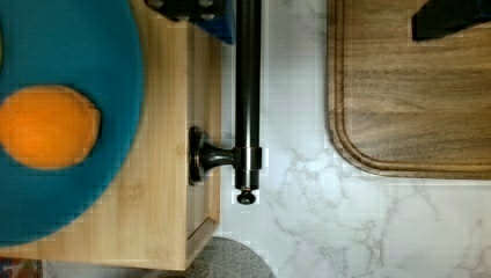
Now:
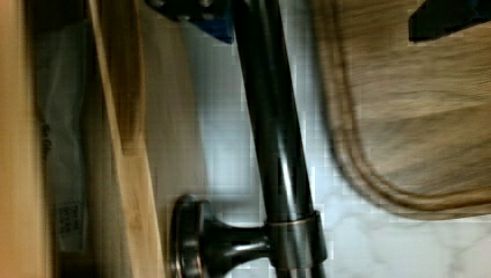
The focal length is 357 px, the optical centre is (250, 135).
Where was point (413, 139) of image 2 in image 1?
[377, 125]
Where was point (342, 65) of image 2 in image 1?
[341, 72]
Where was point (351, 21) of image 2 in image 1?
[352, 46]
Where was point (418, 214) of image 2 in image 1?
[371, 170]
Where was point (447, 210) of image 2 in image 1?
[390, 170]
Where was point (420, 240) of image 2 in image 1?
[372, 189]
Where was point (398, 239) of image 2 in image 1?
[358, 186]
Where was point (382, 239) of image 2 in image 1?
[348, 184]
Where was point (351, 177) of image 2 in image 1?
[335, 141]
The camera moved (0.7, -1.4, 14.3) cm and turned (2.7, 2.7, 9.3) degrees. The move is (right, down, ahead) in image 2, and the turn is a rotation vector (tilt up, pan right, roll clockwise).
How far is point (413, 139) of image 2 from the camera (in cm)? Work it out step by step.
Match in image 1: (377, 125)
Lens distortion: small
Without the rotation = (377, 125) rotated by (-2.7, -2.7, -9.3) degrees = (356, 123)
Parallax in x = 356 − 413 = -57 px
Pixels from centre = 356 − 250 = 106 px
Depth = (focal length × move right − pixels from centre × move ahead) ÷ parallax = (357 × 0.7 − 106 × 14.3) ÷ (-57) = (249.9 − 1515.8) ÷ (-57) = -1265.9 ÷ (-57) = 22.2 cm
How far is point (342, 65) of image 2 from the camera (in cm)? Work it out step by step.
Match in image 1: (341, 72)
Lens distortion: small
Without the rotation = (341, 72) rotated by (-2.7, -2.7, -9.3) degrees = (313, 77)
Parallax in x = 313 − 342 = -29 px
Pixels from centre = 313 − 250 = 63 px
Depth = (focal length × move right − pixels from centre × move ahead) ÷ parallax = (357 × 0.7 − 63 × 14.3) ÷ (-29) = (249.9 − 900.9) ÷ (-29) = -651 ÷ (-29) = 22.4 cm
